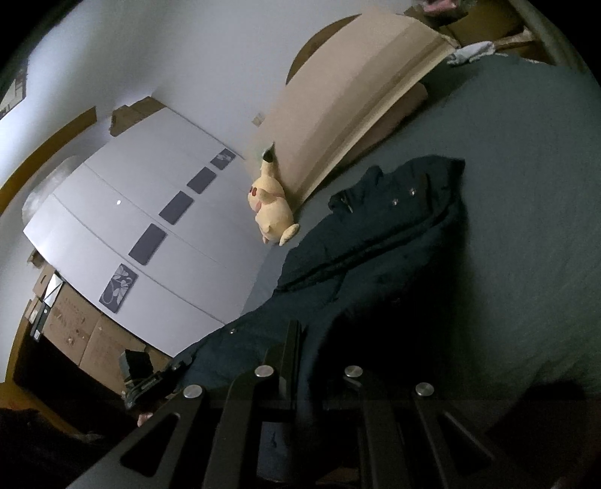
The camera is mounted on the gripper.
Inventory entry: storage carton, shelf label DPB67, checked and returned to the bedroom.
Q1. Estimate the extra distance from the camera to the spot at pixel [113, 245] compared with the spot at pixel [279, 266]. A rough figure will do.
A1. Estimated 40cm.

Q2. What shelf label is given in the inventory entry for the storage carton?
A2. Shelf label DPB67

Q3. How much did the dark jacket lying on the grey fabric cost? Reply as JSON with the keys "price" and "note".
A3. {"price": null, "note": "The photo can't show what the jacket cost."}

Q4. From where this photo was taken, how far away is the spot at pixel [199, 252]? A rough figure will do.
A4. Approximately 167cm.

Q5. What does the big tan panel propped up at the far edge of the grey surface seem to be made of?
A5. It seems to be made of cardboard.

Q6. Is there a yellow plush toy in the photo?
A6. Yes, there is a yellow plush toy in the photo.

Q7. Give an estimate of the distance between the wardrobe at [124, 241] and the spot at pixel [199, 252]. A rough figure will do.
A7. It comes to 62cm.

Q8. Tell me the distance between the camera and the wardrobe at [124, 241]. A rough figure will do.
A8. The depth is 129cm.

